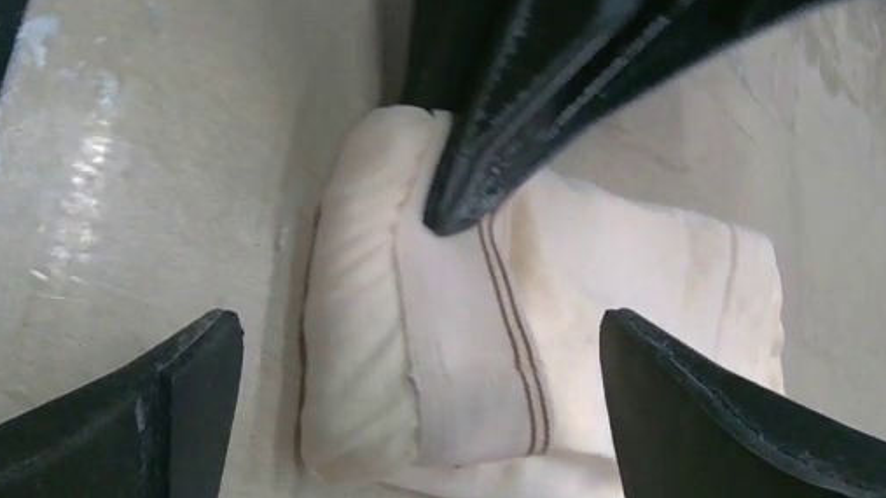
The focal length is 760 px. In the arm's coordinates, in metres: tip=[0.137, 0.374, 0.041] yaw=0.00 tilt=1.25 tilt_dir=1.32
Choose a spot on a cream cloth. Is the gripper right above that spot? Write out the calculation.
Cream cloth: pixel (453, 409)
Going straight down, the gripper lands at: (380, 333)
Error right in the image ≈ 0.017 m
Error up in the image ≈ -0.015 m
Image right, in the arm's axes = (cos(yaw), sin(yaw)) = (cos(0.00), sin(0.00)) = (1.000, 0.000)
Image up, in the arm's axes = (-sin(yaw), cos(yaw)) = (0.000, 1.000)
Move = error right × image right + error up × image up = 0.017 × (1.000, 0.000) + (-0.015) × (0.000, 1.000) = (0.017, -0.015) m
Target = tip + move = (0.137, 0.374) + (0.017, -0.015) = (0.154, 0.359) m
Distance to move = √(0.017² + (-0.015)²) = 0.023 m
Lined up (within 0.02 m)? 0.023 ≥ 0.02, so no
